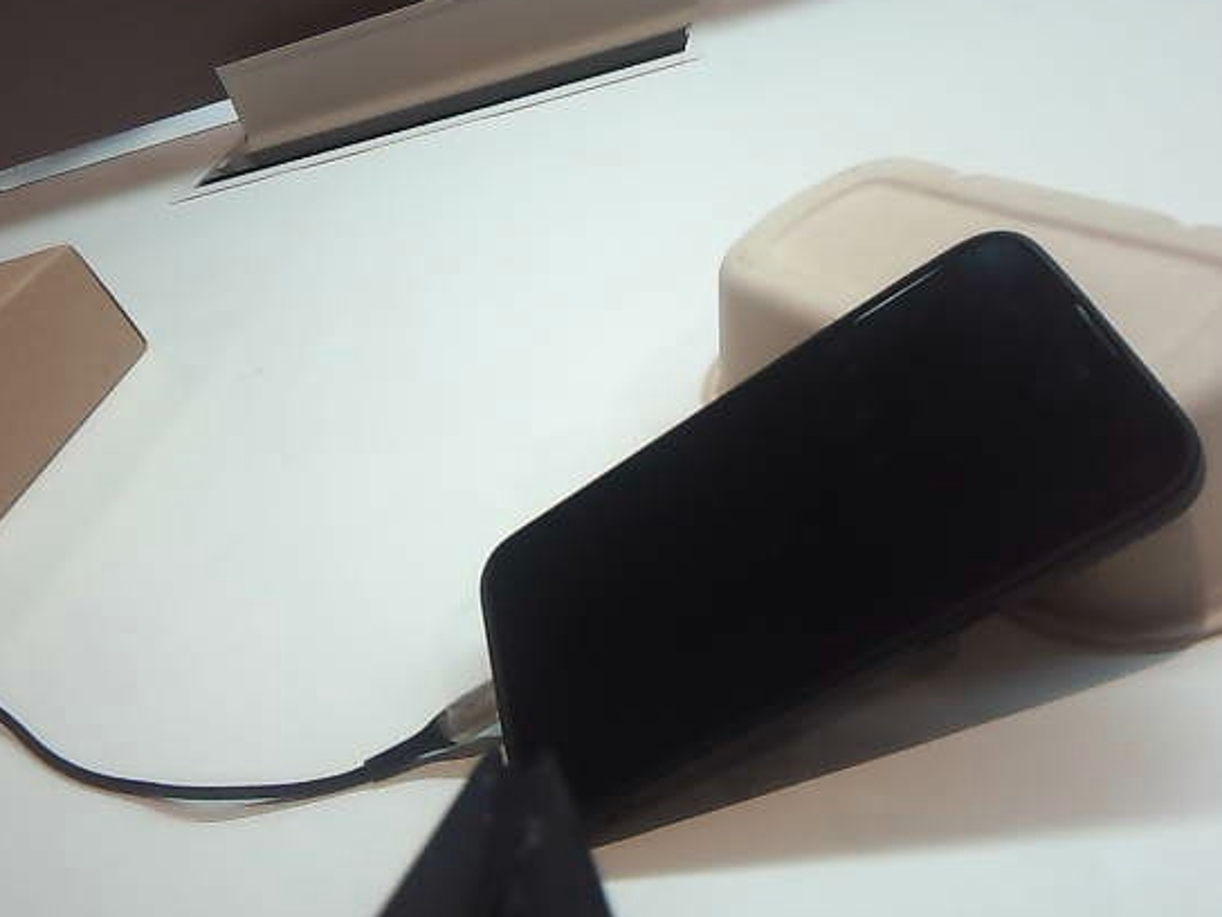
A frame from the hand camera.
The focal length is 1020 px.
**Please, the length of the phone located at [960, 443] in inches? No need to be exact. Spell it out.**
Six inches

**So how far away from us is the beige moulded tray located at [1220, 309] in this picture in inches? No need to be exact. Spell it out.**
Nine inches

